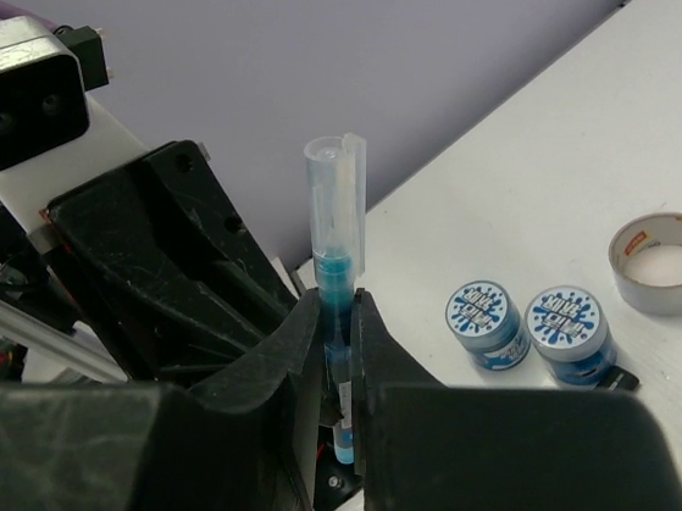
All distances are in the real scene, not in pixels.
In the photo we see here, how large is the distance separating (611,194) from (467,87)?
310 mm

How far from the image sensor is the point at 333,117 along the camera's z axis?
2.234 ft

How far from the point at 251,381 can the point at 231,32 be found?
0.588 m

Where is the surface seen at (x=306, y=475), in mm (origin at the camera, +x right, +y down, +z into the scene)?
(-7, 43, 95)

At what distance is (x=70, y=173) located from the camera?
0.592ft

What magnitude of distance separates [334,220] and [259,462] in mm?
65

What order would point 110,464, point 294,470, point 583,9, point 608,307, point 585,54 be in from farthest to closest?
point 583,9 > point 585,54 > point 608,307 > point 294,470 > point 110,464

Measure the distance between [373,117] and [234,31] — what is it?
230 millimetres

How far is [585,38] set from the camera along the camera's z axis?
70.0 cm

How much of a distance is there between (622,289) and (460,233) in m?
0.211

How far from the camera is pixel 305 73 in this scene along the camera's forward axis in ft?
2.080

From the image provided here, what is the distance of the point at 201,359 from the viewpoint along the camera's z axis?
0.606ft

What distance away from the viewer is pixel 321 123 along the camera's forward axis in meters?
0.679

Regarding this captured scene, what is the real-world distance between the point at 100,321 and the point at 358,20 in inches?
22.03

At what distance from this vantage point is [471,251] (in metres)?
0.578

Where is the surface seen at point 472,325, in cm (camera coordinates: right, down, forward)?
(12.1, 6.4, 43.9)

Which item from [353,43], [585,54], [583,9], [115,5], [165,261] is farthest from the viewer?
[583,9]

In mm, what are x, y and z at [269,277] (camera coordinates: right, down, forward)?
(-28, 8, 186)

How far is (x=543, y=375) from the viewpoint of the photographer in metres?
0.447

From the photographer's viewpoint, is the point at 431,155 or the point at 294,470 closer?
the point at 294,470

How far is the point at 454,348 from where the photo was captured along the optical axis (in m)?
0.515

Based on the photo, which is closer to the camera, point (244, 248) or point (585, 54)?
point (244, 248)

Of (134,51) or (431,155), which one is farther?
(431,155)
